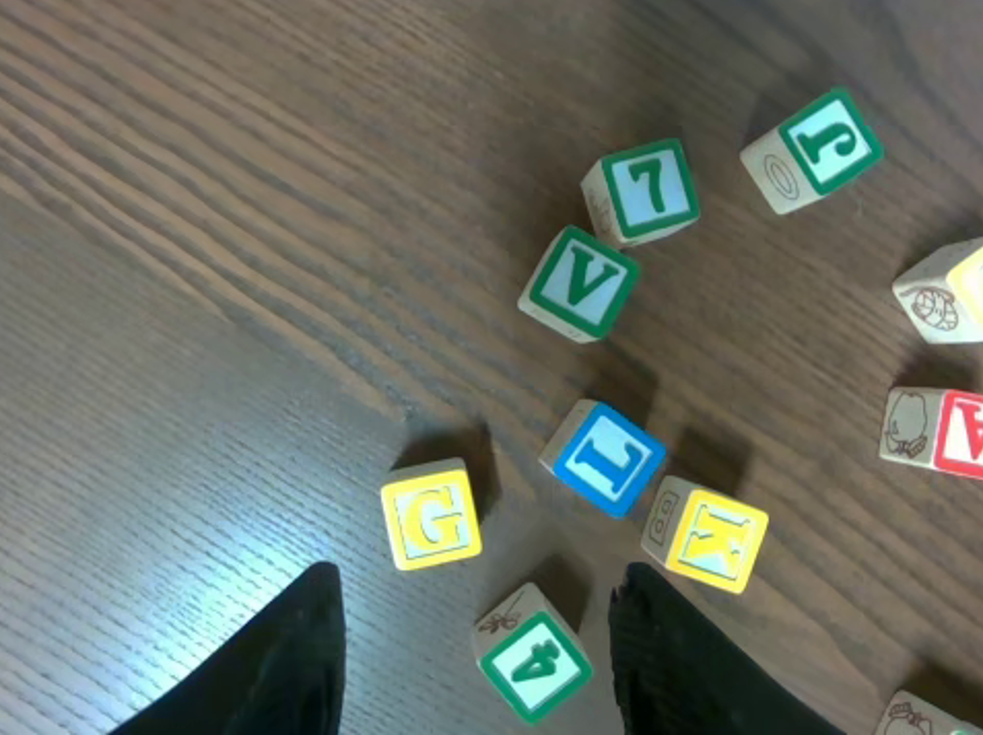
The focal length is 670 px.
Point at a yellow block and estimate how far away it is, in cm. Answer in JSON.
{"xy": [722, 528], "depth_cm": 23.2}
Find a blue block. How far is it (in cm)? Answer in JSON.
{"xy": [613, 456], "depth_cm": 23.0}
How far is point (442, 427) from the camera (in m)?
0.257
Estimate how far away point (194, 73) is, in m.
0.253
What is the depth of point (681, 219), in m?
0.231
